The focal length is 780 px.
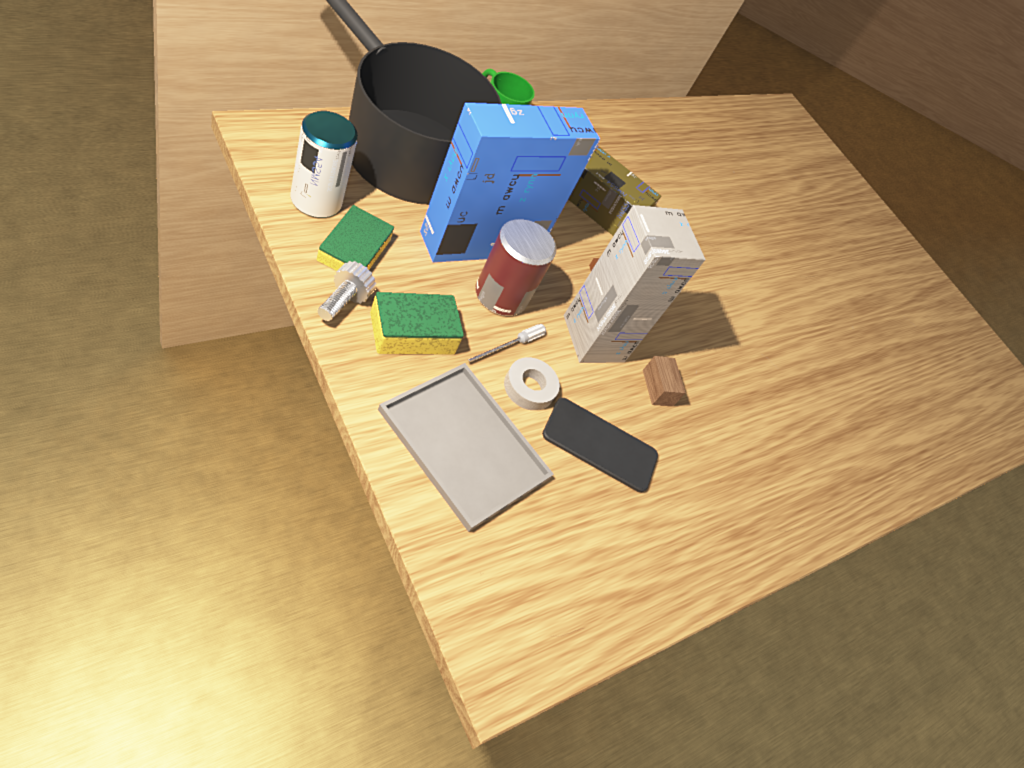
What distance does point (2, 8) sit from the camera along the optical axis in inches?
88.30

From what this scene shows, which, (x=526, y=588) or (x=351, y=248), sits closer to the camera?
(x=526, y=588)

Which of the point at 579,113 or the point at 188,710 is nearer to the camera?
the point at 579,113

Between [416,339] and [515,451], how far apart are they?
0.573 feet

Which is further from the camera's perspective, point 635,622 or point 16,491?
point 16,491

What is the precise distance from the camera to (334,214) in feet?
3.34

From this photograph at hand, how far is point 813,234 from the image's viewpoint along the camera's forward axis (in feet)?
4.55

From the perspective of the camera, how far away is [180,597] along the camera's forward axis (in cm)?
154.4

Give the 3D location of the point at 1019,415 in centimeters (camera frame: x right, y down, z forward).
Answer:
(84.0, 5.2, 129.7)

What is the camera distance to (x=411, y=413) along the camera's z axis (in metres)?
0.89

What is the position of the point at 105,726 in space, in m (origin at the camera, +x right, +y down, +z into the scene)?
(-0.719, 0.606, 1.385)

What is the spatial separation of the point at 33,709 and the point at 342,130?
1.16m

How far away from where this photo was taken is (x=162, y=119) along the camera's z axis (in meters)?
1.32

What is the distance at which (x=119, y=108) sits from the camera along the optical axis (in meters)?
2.19

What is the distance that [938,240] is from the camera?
10.956 ft

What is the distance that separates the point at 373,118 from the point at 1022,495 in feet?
8.39

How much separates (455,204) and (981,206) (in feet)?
11.71

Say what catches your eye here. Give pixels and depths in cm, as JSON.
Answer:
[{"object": "box", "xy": [632, 284], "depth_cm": 90.7}, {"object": "bolt", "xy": [348, 289], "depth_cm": 92.1}]
